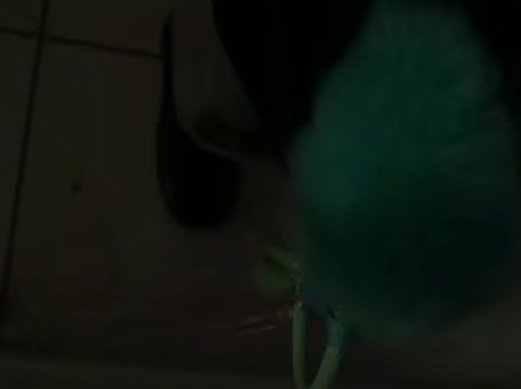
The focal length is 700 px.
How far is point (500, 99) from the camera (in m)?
0.072
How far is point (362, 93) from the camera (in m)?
0.071
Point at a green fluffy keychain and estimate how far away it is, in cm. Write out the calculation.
Position in the image: (414, 211)
Edges: (384, 339), (432, 0)
Apparent size = √((432 - 384)² + (339 - 0)²) = 342 px
Actual size ≈ 3.5 cm
Distance = focal length · actual size / apparent size = 700 · 3.5 / 342 = 7.2 cm
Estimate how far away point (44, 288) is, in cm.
59.4
